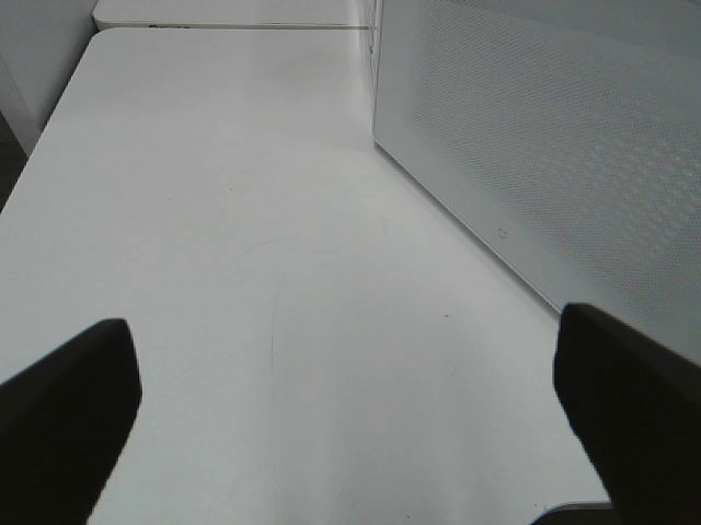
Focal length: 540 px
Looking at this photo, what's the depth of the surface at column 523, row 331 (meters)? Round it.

0.42 meters

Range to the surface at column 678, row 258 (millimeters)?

308 millimeters

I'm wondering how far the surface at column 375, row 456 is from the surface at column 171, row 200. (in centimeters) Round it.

29 centimeters

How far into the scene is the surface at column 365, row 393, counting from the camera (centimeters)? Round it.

38 centimeters

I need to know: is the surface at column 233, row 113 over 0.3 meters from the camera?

yes

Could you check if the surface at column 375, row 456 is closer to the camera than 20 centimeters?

no

